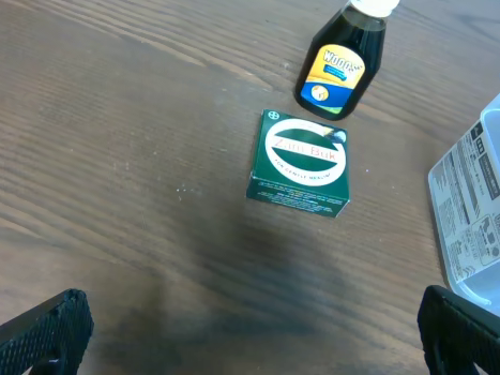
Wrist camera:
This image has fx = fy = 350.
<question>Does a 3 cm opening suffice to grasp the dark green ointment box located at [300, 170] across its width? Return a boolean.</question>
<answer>false</answer>
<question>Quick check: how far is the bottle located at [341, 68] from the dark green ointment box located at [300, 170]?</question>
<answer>The bottle located at [341, 68] and the dark green ointment box located at [300, 170] are 8.8 cm apart.</answer>
